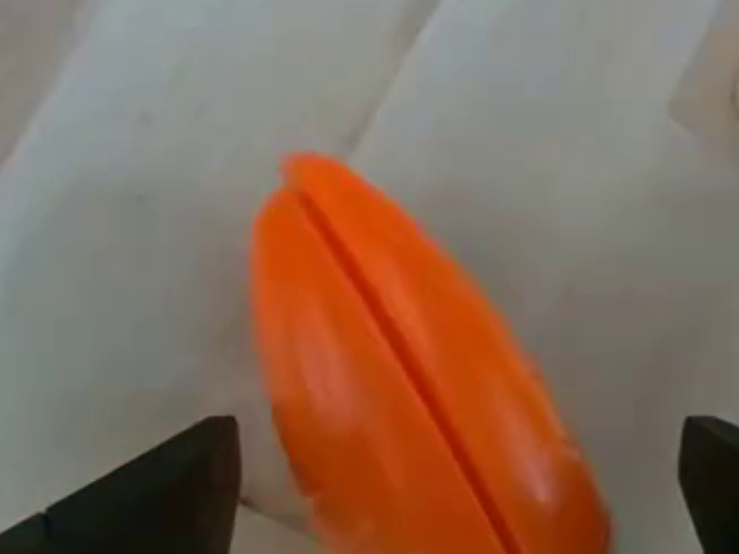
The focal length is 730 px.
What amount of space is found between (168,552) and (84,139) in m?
0.070

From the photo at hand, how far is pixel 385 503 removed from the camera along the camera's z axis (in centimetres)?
8.6

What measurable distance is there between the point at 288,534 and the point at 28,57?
0.086 meters

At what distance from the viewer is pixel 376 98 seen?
0.125 meters

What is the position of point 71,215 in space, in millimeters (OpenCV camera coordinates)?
(-47, -9, 119)

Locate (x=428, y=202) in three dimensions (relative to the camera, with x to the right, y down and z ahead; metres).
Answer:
(0.010, -0.012, 0.124)

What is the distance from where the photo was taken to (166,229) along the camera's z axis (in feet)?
0.394

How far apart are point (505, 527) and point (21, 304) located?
8.2 centimetres

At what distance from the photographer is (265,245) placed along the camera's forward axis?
3.91 inches

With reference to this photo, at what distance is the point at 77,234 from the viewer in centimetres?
11.9

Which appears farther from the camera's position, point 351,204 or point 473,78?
point 473,78

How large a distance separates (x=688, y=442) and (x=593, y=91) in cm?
6.3

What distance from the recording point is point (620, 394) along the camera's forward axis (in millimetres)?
124

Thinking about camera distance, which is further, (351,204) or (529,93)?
(529,93)

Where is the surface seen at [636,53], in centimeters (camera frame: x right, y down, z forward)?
(4.7, -3.9, 13.0)

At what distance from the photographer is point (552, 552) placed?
0.085m

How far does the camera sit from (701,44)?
0.429 feet

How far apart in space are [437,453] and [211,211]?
5.8cm

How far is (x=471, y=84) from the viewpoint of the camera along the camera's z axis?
0.415 ft

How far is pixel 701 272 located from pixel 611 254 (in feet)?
0.056
